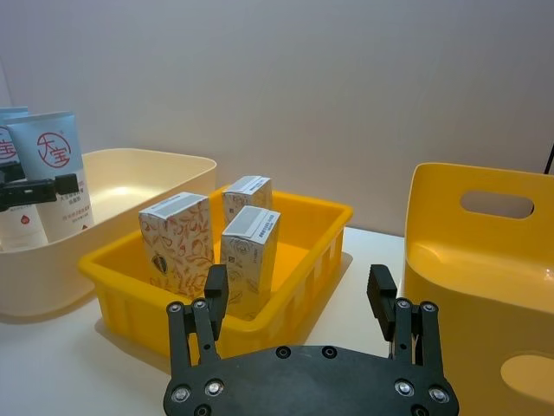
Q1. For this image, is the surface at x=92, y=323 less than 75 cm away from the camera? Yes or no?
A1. Yes

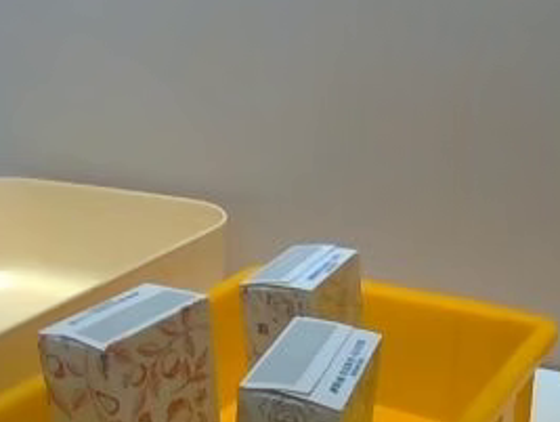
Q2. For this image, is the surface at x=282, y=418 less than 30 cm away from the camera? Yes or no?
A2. Yes

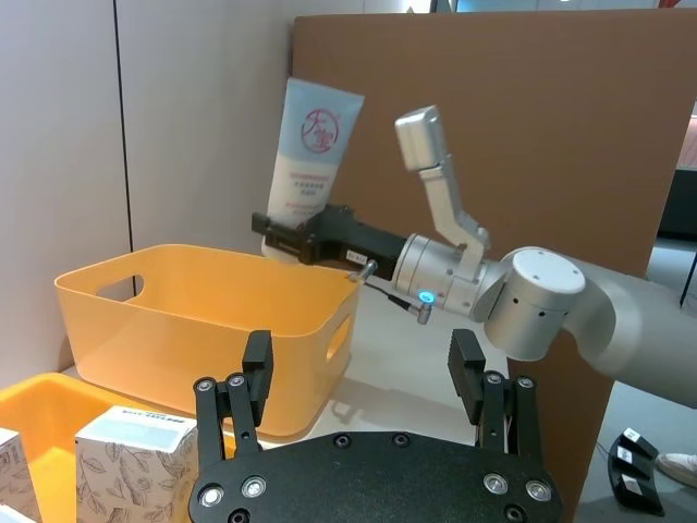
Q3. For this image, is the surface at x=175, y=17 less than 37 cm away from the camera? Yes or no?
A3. No

